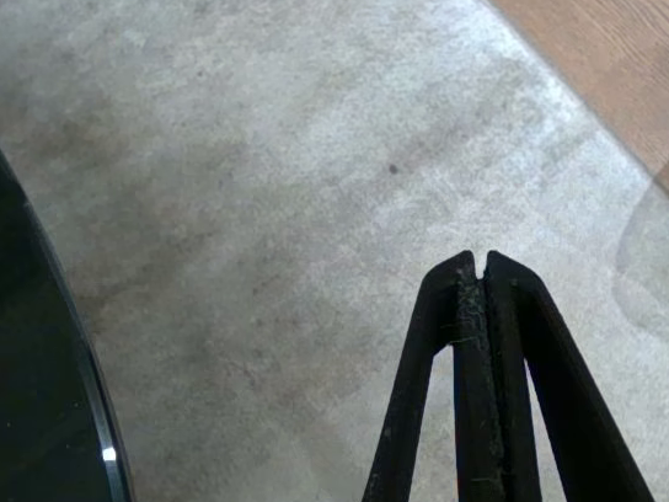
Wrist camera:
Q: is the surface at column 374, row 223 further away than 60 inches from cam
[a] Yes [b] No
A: [b]
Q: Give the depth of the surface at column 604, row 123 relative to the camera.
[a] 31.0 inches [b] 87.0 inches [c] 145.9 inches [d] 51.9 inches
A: [a]
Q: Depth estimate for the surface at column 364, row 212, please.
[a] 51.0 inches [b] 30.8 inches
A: [b]
